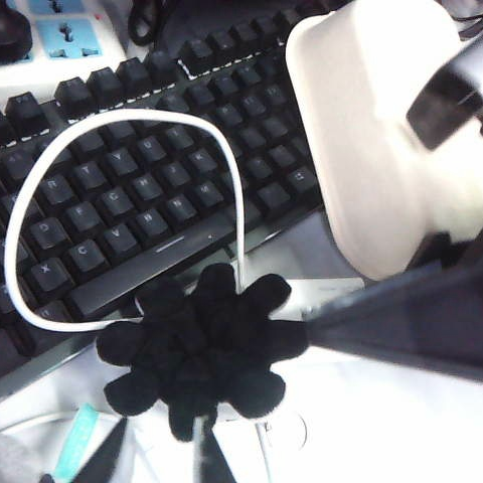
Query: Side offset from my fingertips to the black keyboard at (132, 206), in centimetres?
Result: Left 3 cm.
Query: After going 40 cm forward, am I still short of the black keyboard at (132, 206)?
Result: No.
